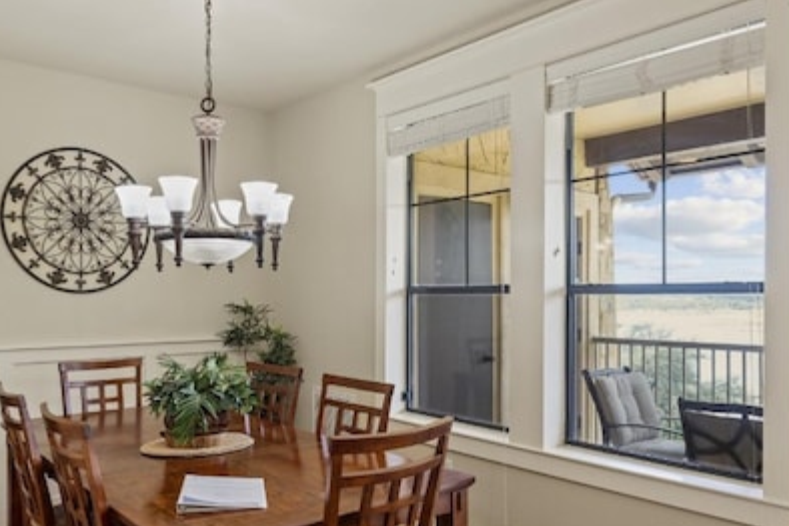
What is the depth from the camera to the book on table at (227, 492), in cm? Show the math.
Edge pixels: (178, 494), (267, 494)
Actual size across the line of sight ≈ 27.4 cm
Size in the image = 267 − 178 = 89 px
Focal length ≈ 660 px
Distance from the camera = focal length × actual size ÷ size in the image = 660 × 27.4 ÷ 89 = 203.2 cm
